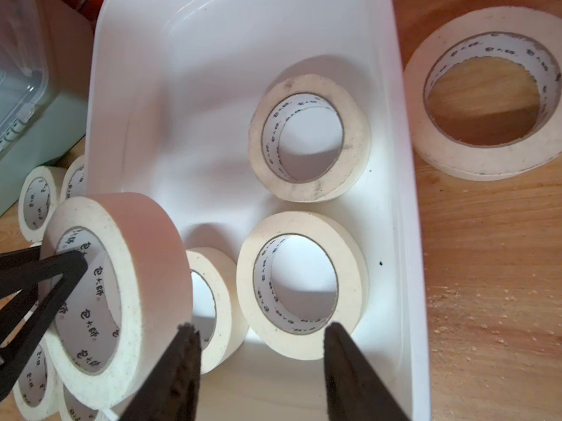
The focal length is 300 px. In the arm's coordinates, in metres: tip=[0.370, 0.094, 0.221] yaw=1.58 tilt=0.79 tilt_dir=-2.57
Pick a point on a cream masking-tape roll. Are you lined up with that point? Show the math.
Cream masking-tape roll: at (522, 35)
Spot straight below the gripper: (366, 272)
Gap right in the image ≈ 0.116 m
Gap up in the image ≈ 0.159 m
Image right, in the arm's axes = (cos(yaw), sin(yaw)) = (cos(1.58), sin(1.58)) = (-0.009, 1.000)
Image up, in the arm's axes = (-sin(yaw), cos(yaw)) = (-1.000, -0.009)
Move = gap right · image right + gap up · image up = 0.116 · (-0.009, 1.000) + 0.159 · (-1.000, -0.009) = (-0.160, 0.115) m
New position = tip + move = (0.370, 0.094) + (-0.160, 0.115) = (0.210, 0.209) m
Distance to move = √((-0.160)² + 0.115²) = 0.197 m
Lined up (within 0.02 m)? 0.197 ≥ 0.02, so no
